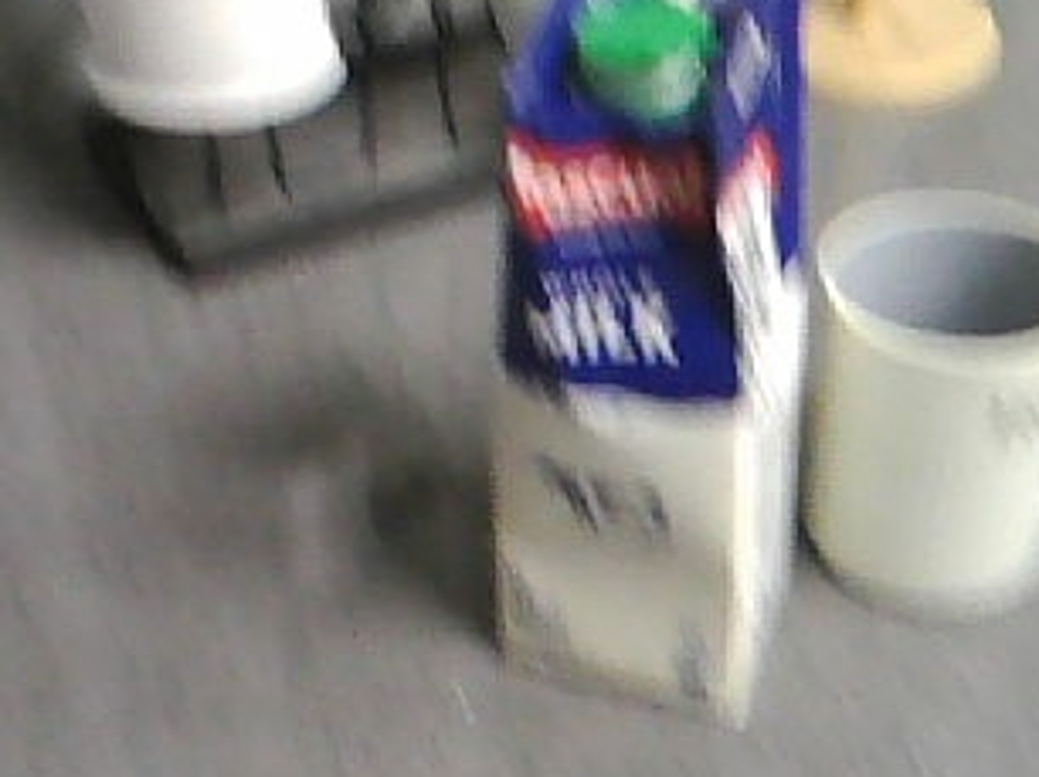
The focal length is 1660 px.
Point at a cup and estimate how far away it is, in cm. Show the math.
Position in the image: (965, 317)
Opposite edges: (948, 616), (968, 196)
Span in pixels = √((968 − 948)² + (616 − 196)²) = 420 px
Actual span ≈ 13.1 cm
Distance = focal length × actual span / span in pixels = 1660 × 13.1 / 420 = 51.8 cm
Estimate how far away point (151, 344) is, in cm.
63.5
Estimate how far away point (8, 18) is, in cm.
78.0
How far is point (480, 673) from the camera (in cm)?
50.3
